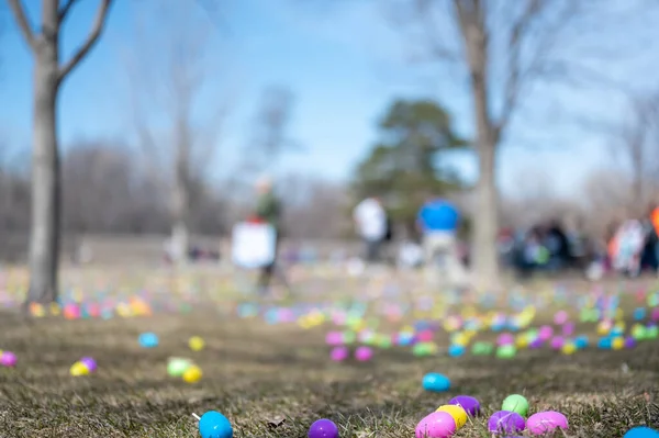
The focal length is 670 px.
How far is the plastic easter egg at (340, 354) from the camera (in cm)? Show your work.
Opposite edges: (330, 353), (348, 353)
True span ≈ 13.8 cm
Span in pixels = 348 − 330 = 18 px
Distance from the camera = focal length × true span / span in pixels = 670 × 13.8 / 18 = 513.7 cm
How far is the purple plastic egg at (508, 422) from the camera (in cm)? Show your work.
Opposite edges: (487, 421), (525, 421)
True span ≈ 12.0 cm
Span in pixels = 525 − 487 = 38 px
Distance from the camera = focal length × true span / span in pixels = 670 × 12.0 / 38 = 211.6 cm
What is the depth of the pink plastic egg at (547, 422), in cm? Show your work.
Opposite edges: (526, 427), (566, 418)
True span ≈ 13.1 cm
Span in pixels = √((566 − 526)² + (427 − 418)²) = 41 px
Distance from the camera = focal length × true span / span in pixels = 670 × 13.1 / 41 = 214.1 cm
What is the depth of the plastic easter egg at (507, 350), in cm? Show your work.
Opposite edges: (496, 351), (516, 351)
True span ≈ 14.5 cm
Span in pixels = 516 − 496 = 20 px
Distance from the camera = focal length × true span / span in pixels = 670 × 14.5 / 20 = 485.8 cm
